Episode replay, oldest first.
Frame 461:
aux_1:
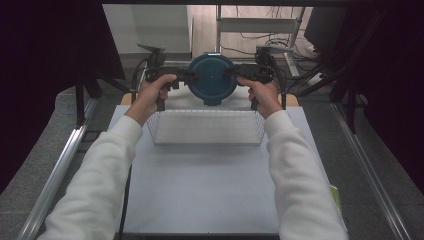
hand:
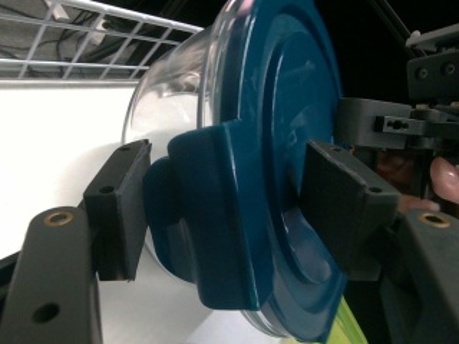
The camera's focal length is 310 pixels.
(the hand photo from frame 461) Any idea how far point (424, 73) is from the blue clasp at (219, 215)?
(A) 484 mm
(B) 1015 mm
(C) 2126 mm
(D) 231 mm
(D) 231 mm
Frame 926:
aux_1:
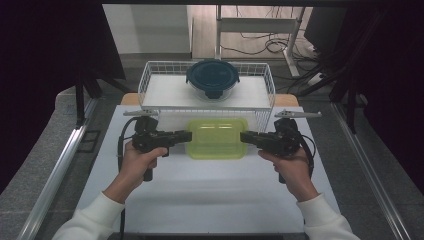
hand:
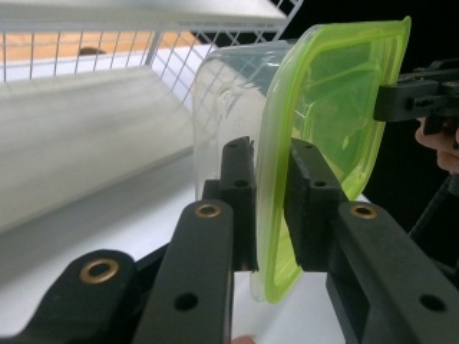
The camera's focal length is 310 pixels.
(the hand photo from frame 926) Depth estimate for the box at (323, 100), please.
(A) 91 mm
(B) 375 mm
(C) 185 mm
(C) 185 mm
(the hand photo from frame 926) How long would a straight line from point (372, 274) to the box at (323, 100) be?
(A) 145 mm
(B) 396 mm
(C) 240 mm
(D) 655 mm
(A) 145 mm
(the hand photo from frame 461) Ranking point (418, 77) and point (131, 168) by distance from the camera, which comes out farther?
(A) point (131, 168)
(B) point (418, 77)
(B) point (418, 77)
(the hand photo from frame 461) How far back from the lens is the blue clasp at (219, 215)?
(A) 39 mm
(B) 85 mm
(B) 85 mm
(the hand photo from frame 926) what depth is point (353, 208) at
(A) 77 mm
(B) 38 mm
(A) 77 mm
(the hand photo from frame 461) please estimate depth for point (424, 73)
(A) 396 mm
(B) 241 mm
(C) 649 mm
(B) 241 mm
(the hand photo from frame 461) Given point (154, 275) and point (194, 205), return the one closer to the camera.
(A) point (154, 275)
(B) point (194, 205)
(B) point (194, 205)
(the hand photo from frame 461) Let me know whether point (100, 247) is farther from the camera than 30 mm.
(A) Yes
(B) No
(A) Yes
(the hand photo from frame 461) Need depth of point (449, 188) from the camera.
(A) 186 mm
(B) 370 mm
(A) 186 mm
